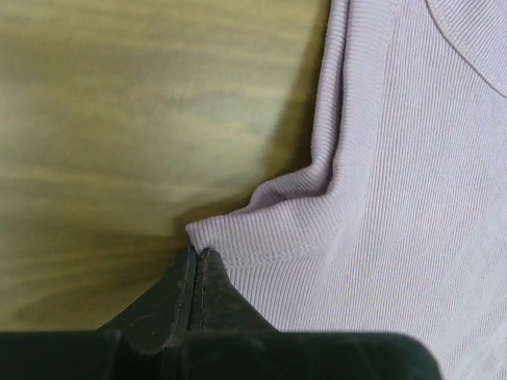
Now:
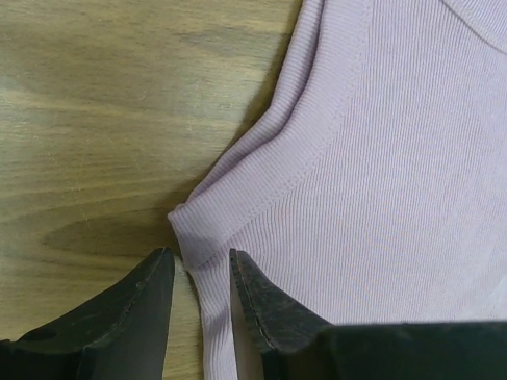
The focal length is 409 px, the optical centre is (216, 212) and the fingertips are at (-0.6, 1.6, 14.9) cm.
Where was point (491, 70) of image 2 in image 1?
[499, 117]
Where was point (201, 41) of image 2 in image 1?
[190, 108]
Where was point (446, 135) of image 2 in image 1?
[453, 182]
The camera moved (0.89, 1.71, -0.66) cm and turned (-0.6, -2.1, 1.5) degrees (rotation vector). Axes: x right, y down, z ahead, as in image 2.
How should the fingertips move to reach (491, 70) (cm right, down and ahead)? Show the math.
Same point in image 1: (499, 117)
Lens distortion: small
Without the rotation = (499, 117) rotated by (0.6, 2.1, -1.5) degrees = (520, 102)
Parallax in y = 102 - 70 = 32 px
Pixels from centre = 102 - 212 = -110 px
Depth = (focal length * move down - pixels from centre * move ahead) / parallax = (409 * 1.71 - (-110) * (-0.66)) / 32 = (699.39 - 72.6) / 32 = 626.79 / 32 = 19.6 cm
Right of the camera ~ 13.4 cm
Down from the camera ~ -6.9 cm
From the fingertips = (right, down, depth) - fingertips = (13.4, -6.9, 19.6) - (-0.6, 1.6, 14.9) = (14.0, -8.5, 4.7) cm
If I closed now, would that point be between the fingertips? no
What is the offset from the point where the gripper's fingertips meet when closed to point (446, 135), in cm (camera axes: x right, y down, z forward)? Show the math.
Same point in image 1: (453, 182)
Lens distortion: small
Without the rotation = (453, 182) rotated by (0.6, 2.1, -1.5) degrees = (473, 170)
Parallax in y = 170 - 135 = 35 px
Pixels from centre = 170 - 212 = -42 px
Depth = (focal length * move down - pixels from centre * move ahead) / parallax = (409 * 1.71 - (-42) * (-0.66)) / 35 = (699.39 - 27.72) / 35 = 671.67 / 35 = 19.2 cm
Right of the camera = (x - centre x) * depth / focal length = (446 - 216) * 19.2 / 409 = 10.8 cm
Down from the camera = (y - centre y) * depth / focal length = (135 - 212) * 19.2 / 409 = -3.6 cm
From the fingertips = (right, down, depth) - fingertips = (10.8, -3.6, 19.2) - (-0.6, 1.6, 14.9) = (11.4, -5.2, 4.3) cm
If I closed now, would that point be between the fingertips? no
